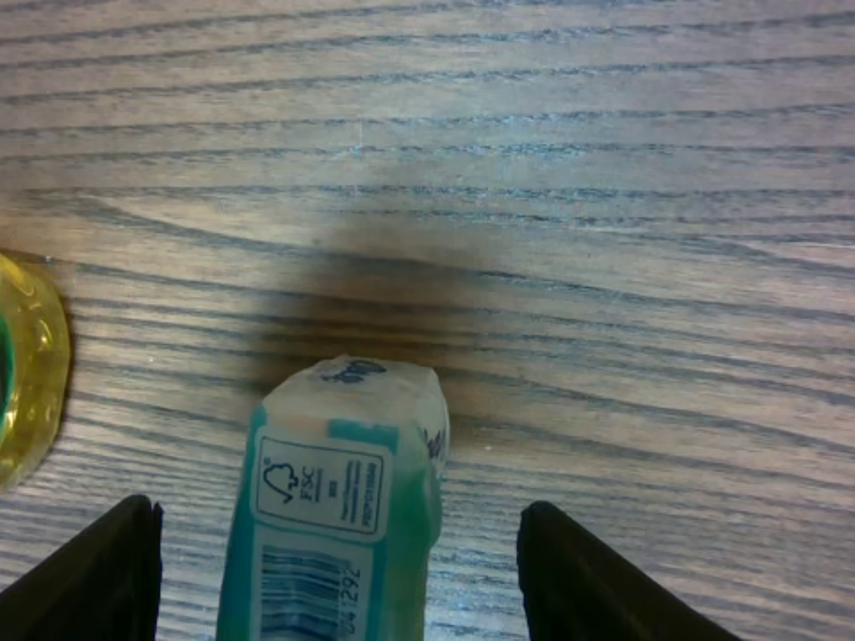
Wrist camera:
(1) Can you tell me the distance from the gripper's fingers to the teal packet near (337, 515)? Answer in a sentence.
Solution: From the fingertips, the distance to the teal packet near (337, 515) comes to 0.023m.
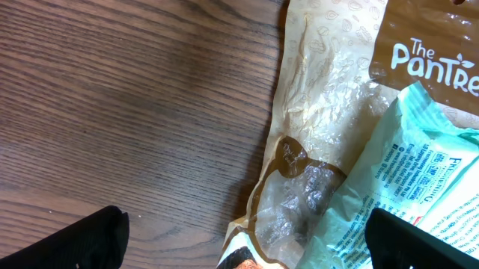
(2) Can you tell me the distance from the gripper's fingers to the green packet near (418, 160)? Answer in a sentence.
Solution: From the fingertips, the distance to the green packet near (418, 160) comes to 0.071m.
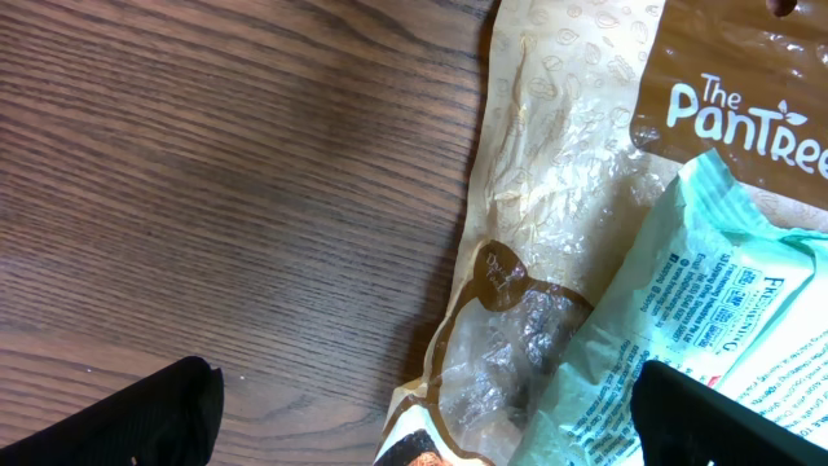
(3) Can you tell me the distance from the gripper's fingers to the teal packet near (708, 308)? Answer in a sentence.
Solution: From the fingertips, the distance to the teal packet near (708, 308) comes to 0.069m.
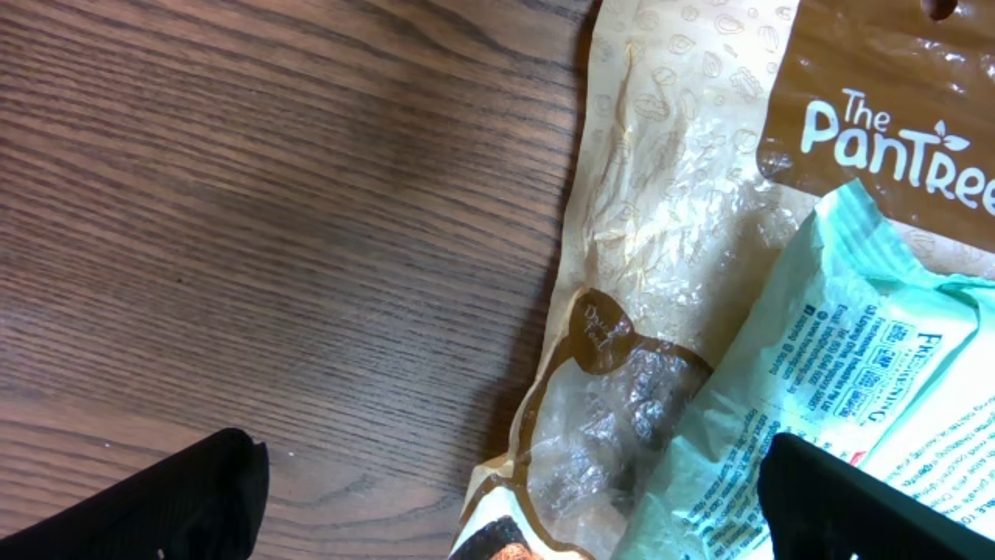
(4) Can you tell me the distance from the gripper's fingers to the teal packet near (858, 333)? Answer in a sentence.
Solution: From the fingertips, the distance to the teal packet near (858, 333) comes to 0.071m.
